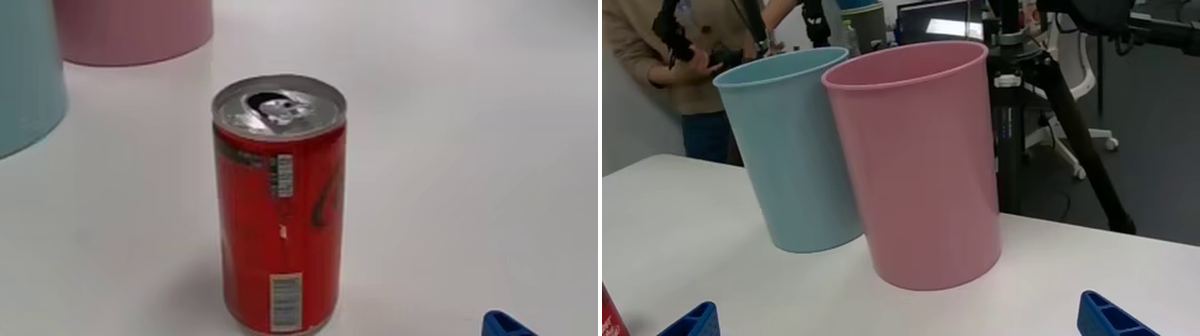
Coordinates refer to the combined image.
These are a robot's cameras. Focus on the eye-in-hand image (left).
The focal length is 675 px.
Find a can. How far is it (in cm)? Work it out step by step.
Location: (276, 206)
Edges: (220, 207), (343, 207)
Size in pixels = 343 - 220 = 123 px
Real size ≈ 4.9 cm
Distance from the camera = focal length × real size / size in pixels = 675 × 4.9 / 123 = 26.9 cm
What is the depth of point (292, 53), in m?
0.558
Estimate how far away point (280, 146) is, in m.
0.240
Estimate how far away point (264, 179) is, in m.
0.247
